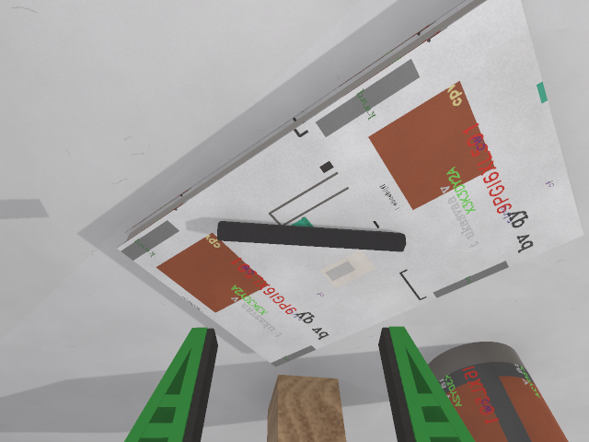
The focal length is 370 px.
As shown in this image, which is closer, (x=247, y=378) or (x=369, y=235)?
(x=369, y=235)

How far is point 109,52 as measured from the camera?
13.2cm

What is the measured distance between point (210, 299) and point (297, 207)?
7.4 centimetres

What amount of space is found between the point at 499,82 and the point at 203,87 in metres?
0.107

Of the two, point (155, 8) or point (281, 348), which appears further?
point (281, 348)

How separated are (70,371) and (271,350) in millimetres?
142

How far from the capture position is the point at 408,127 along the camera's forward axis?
0.140 metres

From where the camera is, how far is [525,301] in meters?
0.223

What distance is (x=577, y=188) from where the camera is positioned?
0.174m

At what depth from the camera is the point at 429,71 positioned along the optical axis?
128mm

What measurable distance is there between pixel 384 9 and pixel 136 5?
83 millimetres

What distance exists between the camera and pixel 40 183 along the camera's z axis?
16.3 centimetres

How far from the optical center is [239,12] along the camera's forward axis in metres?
0.126

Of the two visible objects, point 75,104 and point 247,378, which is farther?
point 247,378

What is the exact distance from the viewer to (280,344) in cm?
22.0

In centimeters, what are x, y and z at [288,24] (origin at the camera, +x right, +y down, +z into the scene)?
(-0.2, -6.8, 12.8)

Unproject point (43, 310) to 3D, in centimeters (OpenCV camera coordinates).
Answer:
(-14.4, 5.2, 21.3)
